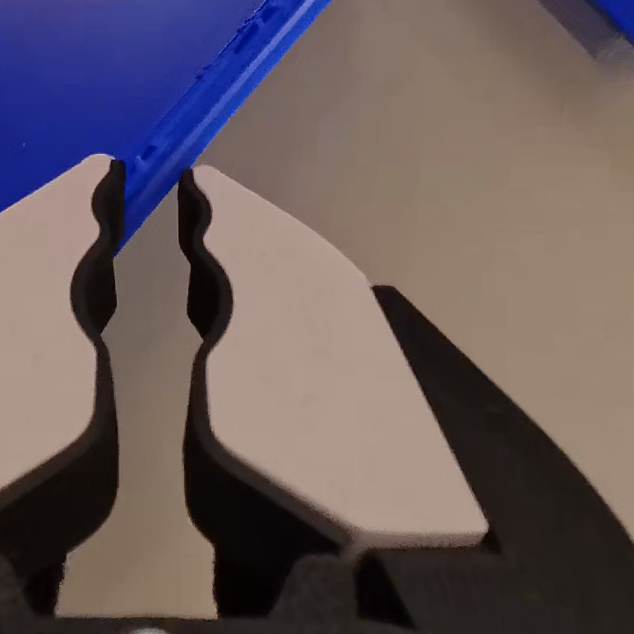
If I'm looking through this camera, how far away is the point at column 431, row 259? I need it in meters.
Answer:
about 0.263 m
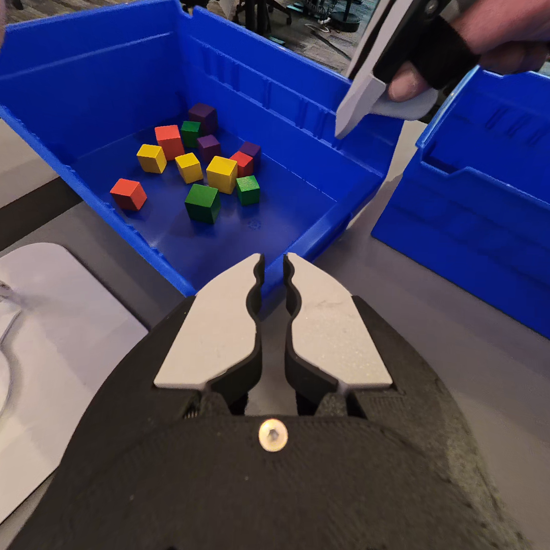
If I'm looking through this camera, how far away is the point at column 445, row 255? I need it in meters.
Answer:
about 0.207 m
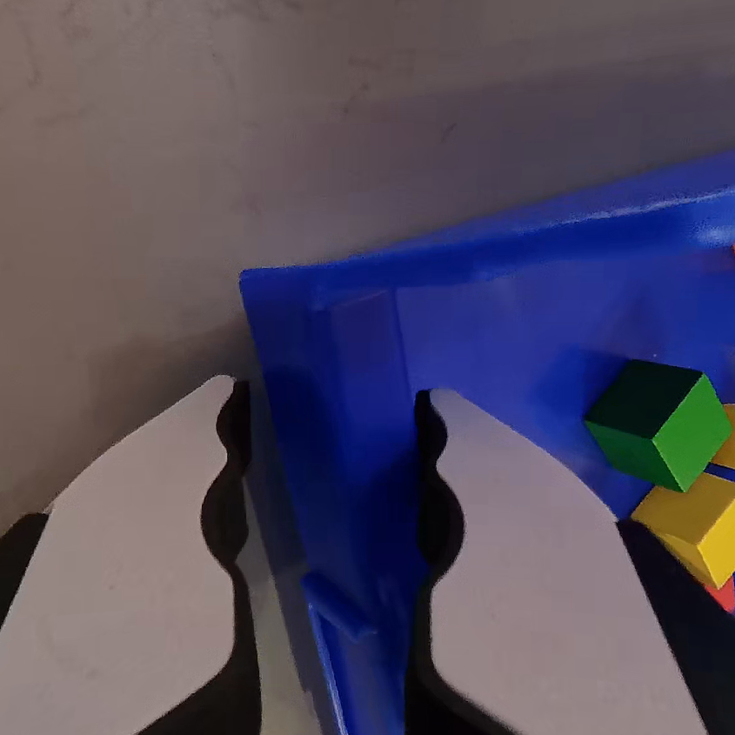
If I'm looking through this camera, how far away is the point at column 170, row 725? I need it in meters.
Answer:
about 0.063 m
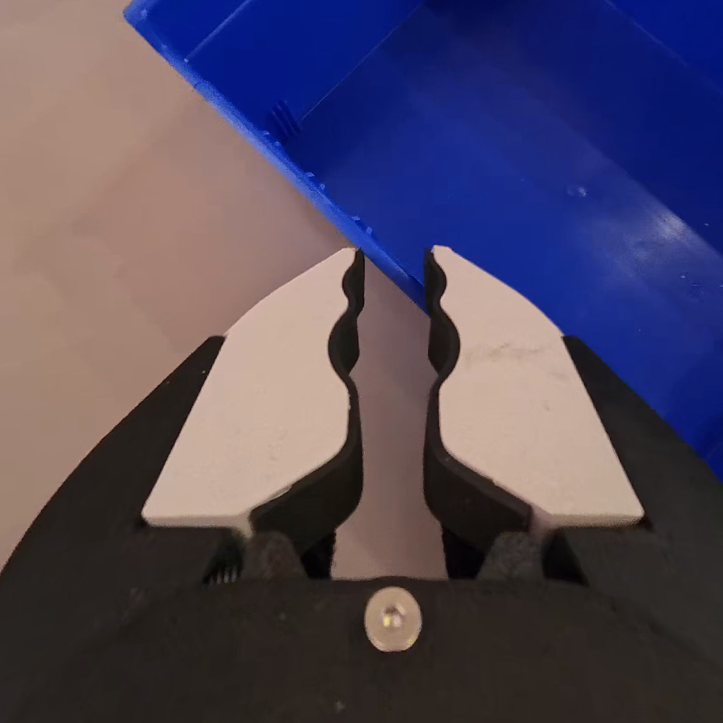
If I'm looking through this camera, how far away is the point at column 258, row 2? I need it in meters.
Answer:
about 0.166 m
